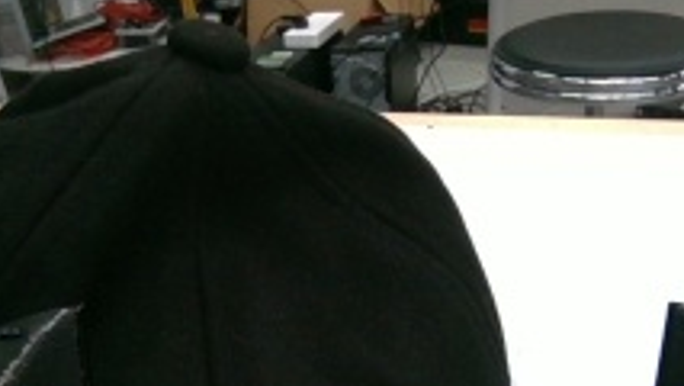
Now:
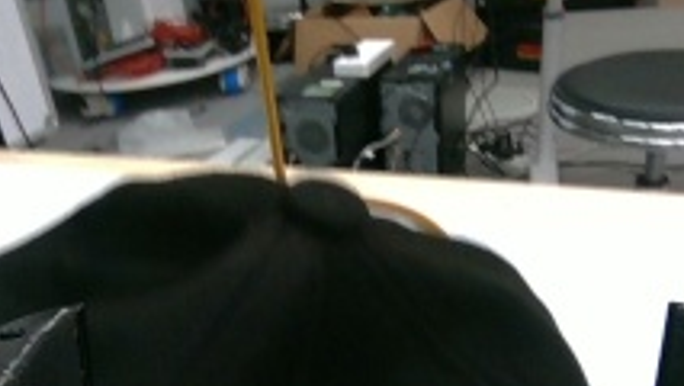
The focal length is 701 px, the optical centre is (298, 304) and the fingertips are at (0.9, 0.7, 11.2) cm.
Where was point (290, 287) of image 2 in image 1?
[174, 105]
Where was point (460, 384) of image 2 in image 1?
[338, 206]
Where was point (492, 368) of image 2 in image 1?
[368, 194]
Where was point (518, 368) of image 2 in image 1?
[392, 195]
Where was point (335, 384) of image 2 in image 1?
[223, 201]
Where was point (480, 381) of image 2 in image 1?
[356, 204]
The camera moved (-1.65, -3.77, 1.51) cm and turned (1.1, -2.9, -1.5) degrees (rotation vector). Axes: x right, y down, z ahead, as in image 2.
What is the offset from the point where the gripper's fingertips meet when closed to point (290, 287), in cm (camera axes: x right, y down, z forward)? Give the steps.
Same point in image 1: (174, 105)
Lens distortion: small
Without the rotation = (174, 105) rotated by (-1.1, 2.9, 1.5) degrees = (216, 118)
Disparity in y = 118 - 287 = -169 px
Pixels from centre = 118 - 304 = -186 px
Depth = (focal length · move down - pixels from centre · move ahead) / disparity = (701 · (-3.77) - (-186) · 1.51) / (-169) = (-2642.77 - (-280.86)) / (-169) = -2361.91 / (-169) = 14.0 cm
Right of the camera = (x - centre x) · depth / focal length = (290 - 298) · 14.0 / 701 = -0.2 cm
Down from the camera = (y - centre y) · depth / focal length = (287 - 304) · 14.0 / 701 = -0.3 cm
From the fingertips = (right, down, depth) - fingertips = (-0.2, -0.3, 14.0) - (0.9, 0.7, 11.2) = (-1.1, -1.0, 2.8) cm
Would the fingertips close on that exact spot? no
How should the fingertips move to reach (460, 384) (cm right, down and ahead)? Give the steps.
Same point in image 1: (338, 206)
Lens distortion: small
Without the rotation = (338, 206) rotated by (-1.1, 2.9, 1.5) degrees = (376, 221)
Disparity in y = 221 - 384 = -163 px
Pixels from centre = 221 - 304 = -83 px
Depth = (focal length · move down - pixels from centre · move ahead) / disparity = (701 · (-3.77) - (-83) · 1.51) / (-163) = (-2642.77 - (-125.33)) / (-163) = -2517.44 / (-163) = 15.4 cm
Right of the camera = (x - centre x) · depth / focal length = (460 - 298) · 15.4 / 701 = 3.6 cm
Down from the camera = (y - centre y) · depth / focal length = (384 - 304) · 15.4 / 701 = 1.8 cm
From the fingertips = (right, down, depth) - fingertips = (3.6, 1.8, 15.4) - (0.9, 0.7, 11.2) = (2.7, 1.1, 4.2) cm
Would the fingertips close on that exact spot? no
